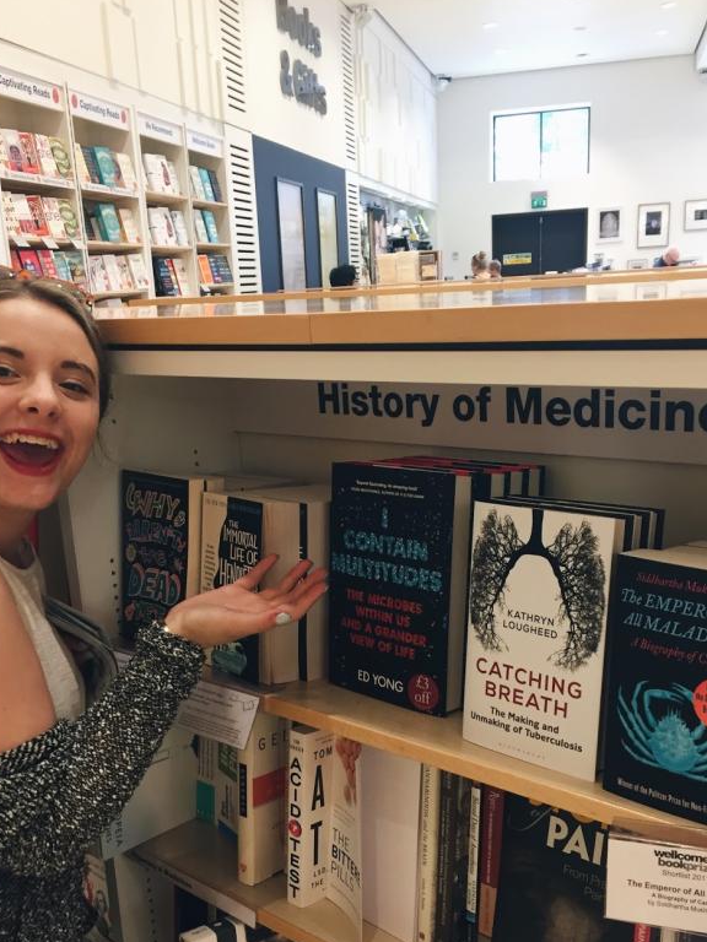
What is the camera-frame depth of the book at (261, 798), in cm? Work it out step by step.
Edges: (261, 712), (259, 885)
Physical size across the line of sight ≈ 27.0 cm
Size in the image = sqrt((261 - 259)^2 + (885 - 712)^2) = 173 px
Focal length ≈ 900 px
Depth = focal length * physical size / size in the image = 900 * 27.0 / 173 = 140.5 cm
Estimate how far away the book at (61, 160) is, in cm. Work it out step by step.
Edges: (56, 138), (66, 178)
Physical size across the line of sight ≈ 24.3 cm
Size in the image = sqrt((66 - 56)^2 + (178 - 138)^2) = 41 px
Depth = focal length * physical size / size in the image = 900 * 24.3 / 41 = 533.4 cm
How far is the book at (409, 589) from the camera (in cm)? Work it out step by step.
Edges: (405, 465), (387, 703)
Physical size across the line of sight ≈ 30.7 cm
Size in the image = sqrt((405 - 387)^2 + (703 - 465)^2) = 239 px
Depth = focal length * physical size / size in the image = 900 * 30.7 / 239 = 115.6 cm
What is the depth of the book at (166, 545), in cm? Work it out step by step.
Edges: (139, 471), (131, 643)
Physical size across the line of sight ≈ 27.7 cm
Size in the image = sqrt((139 - 131)^2 + (643 - 471)^2) = 172 px
Depth = focal length * physical size / size in the image = 900 * 27.7 / 172 = 144.9 cm
